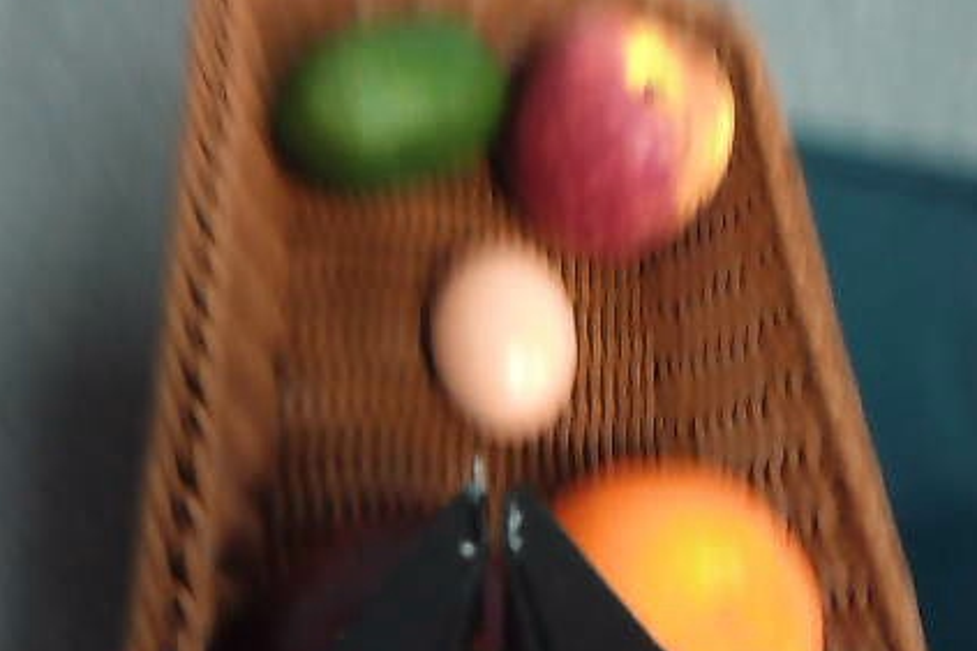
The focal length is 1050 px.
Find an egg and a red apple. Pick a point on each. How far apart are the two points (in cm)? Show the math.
Egg: pixel (502, 310), depth ~ 30.4 cm
Red apple: pixel (624, 118), depth ~ 31.5 cm
Gap in the image plane ~ 6.8 cm
Depth gap = 31.5 - 30.4 = 1.1 cm
Distance = sqrt(gap in the image plane**2 + depth gap**2) = sqrt(6.8**2 + 1.1**2) = 6.9 cm
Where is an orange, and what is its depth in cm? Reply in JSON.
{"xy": [687, 545], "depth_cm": 26.0}
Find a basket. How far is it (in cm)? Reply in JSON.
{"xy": [306, 425], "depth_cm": 30.1}
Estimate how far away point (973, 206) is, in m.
0.476
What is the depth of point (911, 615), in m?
0.282
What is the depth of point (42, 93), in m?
0.334
